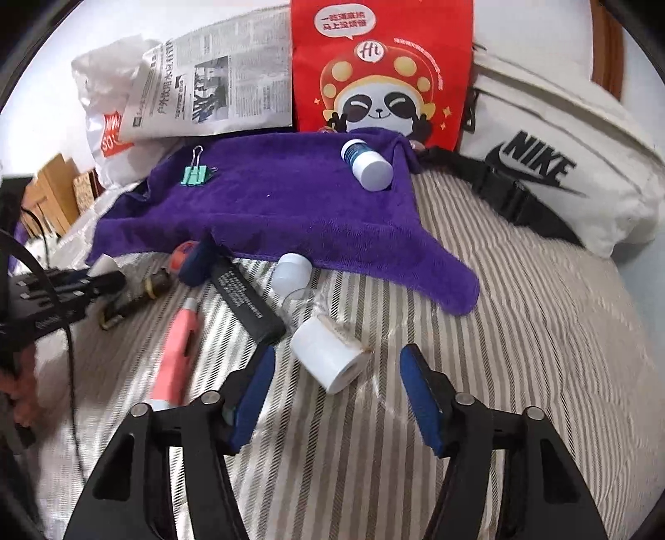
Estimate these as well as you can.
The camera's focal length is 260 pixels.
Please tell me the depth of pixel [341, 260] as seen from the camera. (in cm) 17.1 cm
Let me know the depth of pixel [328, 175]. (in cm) 27.0 cm
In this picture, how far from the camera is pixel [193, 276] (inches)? 6.4 in
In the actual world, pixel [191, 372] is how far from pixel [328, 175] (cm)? 23.8 cm
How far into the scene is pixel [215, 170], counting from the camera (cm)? 30.0 cm
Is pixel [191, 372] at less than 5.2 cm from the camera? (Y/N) N
